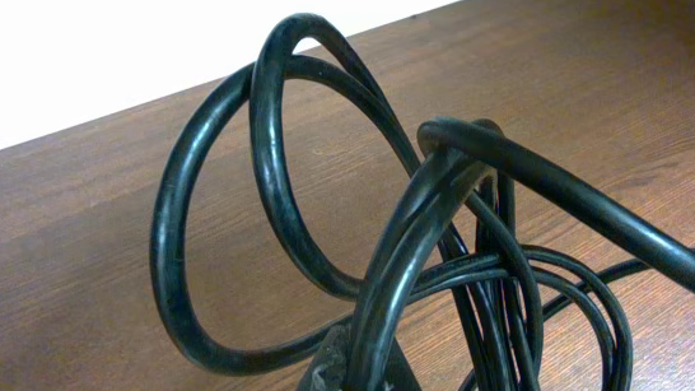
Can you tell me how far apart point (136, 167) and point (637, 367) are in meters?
0.517

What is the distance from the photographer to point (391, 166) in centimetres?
45.6

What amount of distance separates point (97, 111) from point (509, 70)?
1.769 ft

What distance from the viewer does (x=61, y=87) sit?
486 millimetres

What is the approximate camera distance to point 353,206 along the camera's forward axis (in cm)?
42.2

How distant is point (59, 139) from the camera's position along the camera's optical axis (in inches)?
19.94

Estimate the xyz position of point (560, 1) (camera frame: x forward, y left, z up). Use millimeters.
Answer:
(683, -361, 328)

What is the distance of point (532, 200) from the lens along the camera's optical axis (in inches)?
16.33

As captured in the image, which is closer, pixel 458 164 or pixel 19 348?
pixel 458 164

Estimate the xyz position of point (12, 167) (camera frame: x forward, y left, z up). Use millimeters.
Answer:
(480, 375, 31)

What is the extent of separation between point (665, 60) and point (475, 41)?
26.7 cm

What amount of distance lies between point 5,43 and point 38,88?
0.053 metres

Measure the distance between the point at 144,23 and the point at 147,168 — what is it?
167 millimetres

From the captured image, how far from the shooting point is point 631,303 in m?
0.339

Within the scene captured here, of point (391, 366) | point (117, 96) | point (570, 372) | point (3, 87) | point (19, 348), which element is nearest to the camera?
point (391, 366)

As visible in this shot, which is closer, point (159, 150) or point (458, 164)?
point (458, 164)

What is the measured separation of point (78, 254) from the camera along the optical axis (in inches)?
15.80

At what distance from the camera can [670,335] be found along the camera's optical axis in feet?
1.052

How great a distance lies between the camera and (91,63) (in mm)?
483

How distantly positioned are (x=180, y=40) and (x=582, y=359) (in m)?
0.541

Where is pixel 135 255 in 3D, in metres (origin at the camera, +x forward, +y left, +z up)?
(0.397, 0.199, -0.056)

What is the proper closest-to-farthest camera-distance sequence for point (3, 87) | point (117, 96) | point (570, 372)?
point (570, 372) < point (3, 87) < point (117, 96)

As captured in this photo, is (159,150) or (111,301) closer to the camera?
(111,301)
